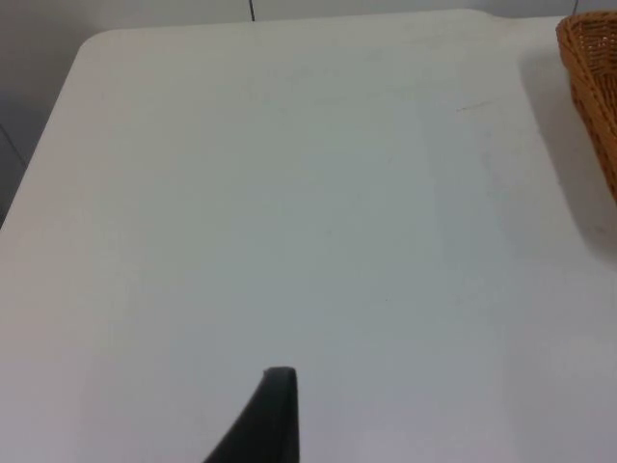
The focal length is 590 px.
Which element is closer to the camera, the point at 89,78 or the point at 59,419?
the point at 59,419

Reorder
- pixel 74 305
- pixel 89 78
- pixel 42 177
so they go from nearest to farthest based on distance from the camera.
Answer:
pixel 74 305 < pixel 42 177 < pixel 89 78

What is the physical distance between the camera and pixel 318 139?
0.603 metres

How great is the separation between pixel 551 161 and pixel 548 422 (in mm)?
265

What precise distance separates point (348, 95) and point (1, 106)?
0.522 metres

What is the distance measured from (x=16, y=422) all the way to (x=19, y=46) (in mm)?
551

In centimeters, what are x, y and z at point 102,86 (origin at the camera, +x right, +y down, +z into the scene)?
(-24.0, -17.9, 68.4)

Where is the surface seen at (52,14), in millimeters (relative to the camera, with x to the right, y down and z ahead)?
(-324, -283, 743)

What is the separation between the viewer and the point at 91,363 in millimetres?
447

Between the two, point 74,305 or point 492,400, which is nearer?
point 492,400

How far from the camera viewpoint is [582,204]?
52.5cm

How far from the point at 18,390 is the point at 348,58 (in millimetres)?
488

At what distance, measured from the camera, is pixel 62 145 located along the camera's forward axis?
0.618 metres

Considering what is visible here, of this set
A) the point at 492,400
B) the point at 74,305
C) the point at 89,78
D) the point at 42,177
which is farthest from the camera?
the point at 89,78

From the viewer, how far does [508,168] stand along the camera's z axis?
0.560 meters

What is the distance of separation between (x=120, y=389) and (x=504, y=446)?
269 millimetres

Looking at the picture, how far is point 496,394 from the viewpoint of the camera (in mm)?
414

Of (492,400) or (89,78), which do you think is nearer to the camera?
(492,400)

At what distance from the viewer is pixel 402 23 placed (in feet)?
2.415

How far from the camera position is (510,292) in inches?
18.46

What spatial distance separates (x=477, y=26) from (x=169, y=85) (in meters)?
0.375

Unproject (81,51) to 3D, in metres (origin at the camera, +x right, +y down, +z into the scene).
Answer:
(-0.284, -0.235, 0.735)

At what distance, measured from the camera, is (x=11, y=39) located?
0.767m
